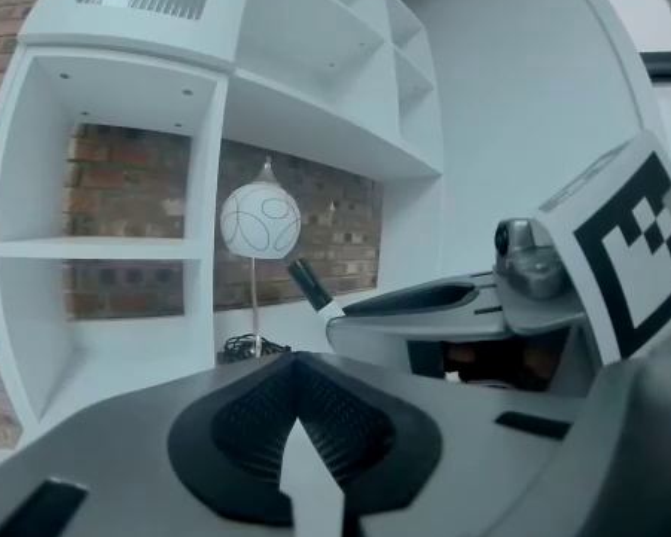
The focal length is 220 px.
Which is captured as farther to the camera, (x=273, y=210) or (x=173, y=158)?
(x=173, y=158)

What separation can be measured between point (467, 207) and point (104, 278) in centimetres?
100.8

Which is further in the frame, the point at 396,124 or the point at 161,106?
the point at 396,124

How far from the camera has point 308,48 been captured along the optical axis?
460 mm

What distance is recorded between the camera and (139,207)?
1.238ft

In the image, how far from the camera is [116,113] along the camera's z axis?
0.220m

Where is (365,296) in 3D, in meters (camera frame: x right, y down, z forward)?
(0.111, 0.106, 0.851)

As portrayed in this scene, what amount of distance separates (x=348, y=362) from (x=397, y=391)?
0.105 ft

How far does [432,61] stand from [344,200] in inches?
25.04

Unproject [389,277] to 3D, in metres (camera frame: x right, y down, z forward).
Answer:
(0.207, 0.036, 0.882)

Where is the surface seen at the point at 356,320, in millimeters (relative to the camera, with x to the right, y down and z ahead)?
(13, 31, 136)

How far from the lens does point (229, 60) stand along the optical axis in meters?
0.197

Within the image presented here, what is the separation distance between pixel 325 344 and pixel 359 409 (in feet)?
1.736

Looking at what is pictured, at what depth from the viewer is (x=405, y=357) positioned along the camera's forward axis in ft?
0.376

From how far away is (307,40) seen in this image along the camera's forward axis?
1.408 feet

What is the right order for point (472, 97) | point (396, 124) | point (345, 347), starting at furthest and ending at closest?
point (472, 97), point (396, 124), point (345, 347)

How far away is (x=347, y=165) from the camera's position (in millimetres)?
658

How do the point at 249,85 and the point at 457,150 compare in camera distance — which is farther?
the point at 457,150

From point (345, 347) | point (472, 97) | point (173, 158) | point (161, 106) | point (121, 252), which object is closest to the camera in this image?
point (345, 347)

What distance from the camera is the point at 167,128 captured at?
31.6cm

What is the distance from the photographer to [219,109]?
0.731ft

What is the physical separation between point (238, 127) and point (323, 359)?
0.478 meters

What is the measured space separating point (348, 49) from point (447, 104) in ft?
1.259
